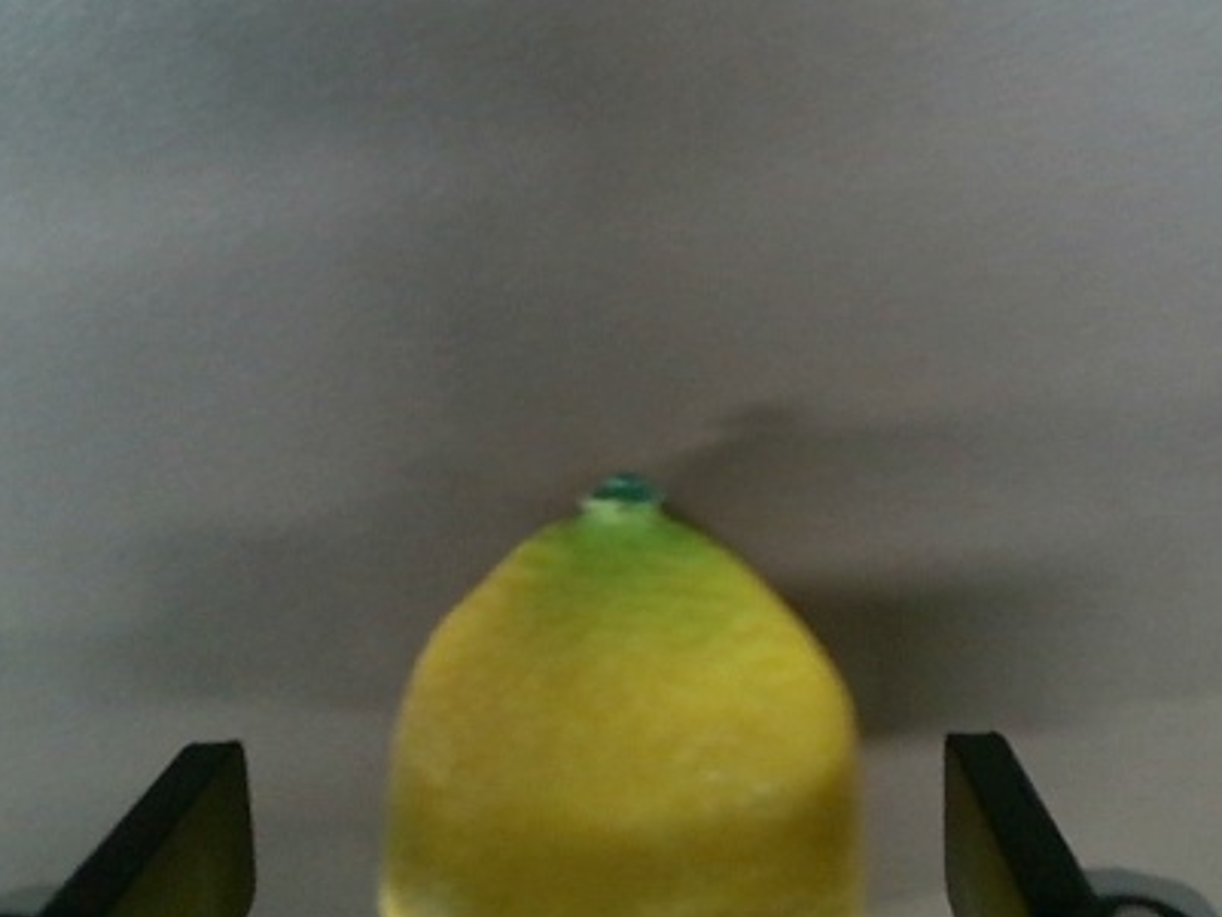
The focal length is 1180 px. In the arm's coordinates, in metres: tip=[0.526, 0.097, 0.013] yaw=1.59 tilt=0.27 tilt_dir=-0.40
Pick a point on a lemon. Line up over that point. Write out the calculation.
Lemon: pixel (626, 790)
Where the gripper would land: (600, 753)
Gap right in the image: about 0.008 m
Gap up in the image: about 0.020 m (measured in the arm's xy plane; from this camera angle, the point appears below the landing spot)
Image right, in the arm's axes = (cos(yaw), sin(yaw)) = (cos(1.59), sin(1.59)) = (-0.019, 1.000)
Image up, in the arm's axes = (-sin(yaw), cos(yaw)) = (-1.000, -0.019)
Move = gap right * image right + gap up * image up = 0.008 * (-0.019, 1.000) + 0.020 * (-1.000, -0.019) = (-0.020, 0.008) m
Target = tip + move = (0.526, 0.097) + (-0.020, 0.008) = (0.506, 0.105) m
Distance to move = sqrt((-0.020)^2 + 0.008^2) = 0.022 m
Already lined up (within 0.02 m)? 0.022 >= 0.02, so no
